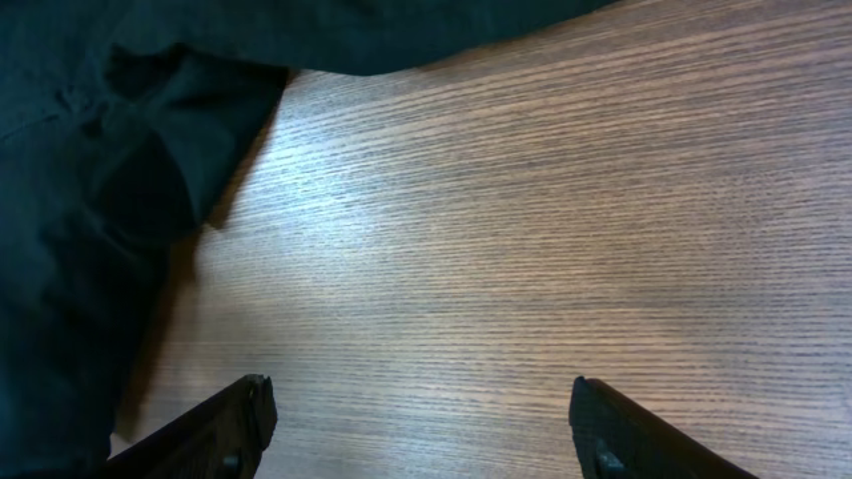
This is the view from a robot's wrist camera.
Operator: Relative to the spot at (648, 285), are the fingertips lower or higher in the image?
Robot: lower
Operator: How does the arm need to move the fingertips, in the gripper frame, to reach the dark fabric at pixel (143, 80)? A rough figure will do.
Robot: left: 146 mm, up: 54 mm, forward: 163 mm
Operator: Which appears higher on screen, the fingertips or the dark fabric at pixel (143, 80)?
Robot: the dark fabric at pixel (143, 80)
